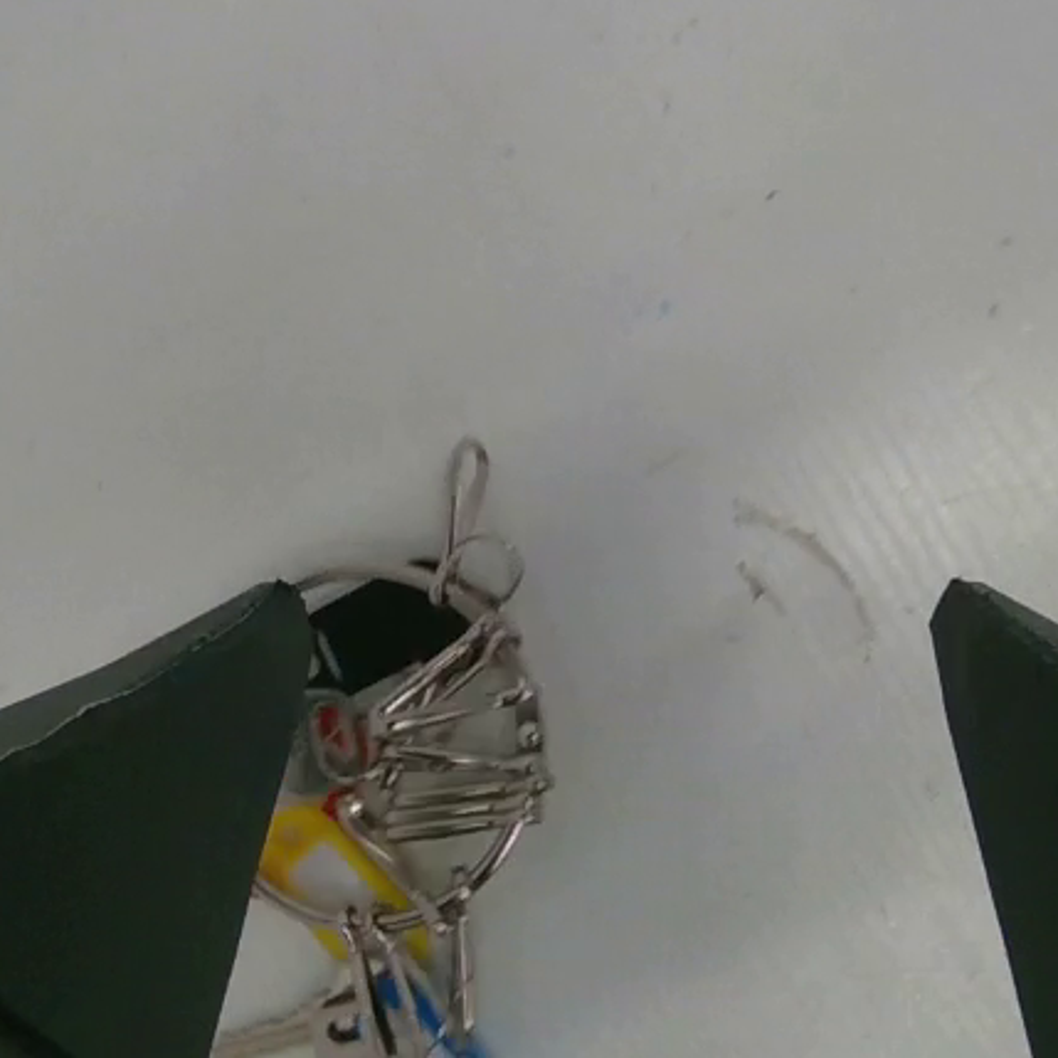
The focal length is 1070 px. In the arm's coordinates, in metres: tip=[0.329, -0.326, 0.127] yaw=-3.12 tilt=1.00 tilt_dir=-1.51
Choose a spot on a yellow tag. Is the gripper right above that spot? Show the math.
Yellow tag: at (321, 871)
Spot straight below the gripper: (659, 610)
Offset right in the picture ≈ -0.079 m
Offset up in the picture ≈ -0.062 m
Picture right, in the arm's axes = (cos(yaw), sin(yaw)) = (cos(-3.12), sin(-3.12)) = (-1.000, -0.022)
Picture up, in the arm's axes = (-sin(yaw), cos(yaw)) = (0.022, -1.000)
Move = offset right · picture right + offset up · picture up = -0.079 · (-1.000, -0.022) + (-0.062) · (0.022, -1.000) = (0.078, 0.064) m
Goal = tip + move = (0.329, -0.326) + (0.078, 0.064) = (0.407, -0.262) m
Length of the move = √(0.078² + 0.064²) = 0.101 m
Lined up (within 0.02 m)? 0.101 ≥ 0.02, so no
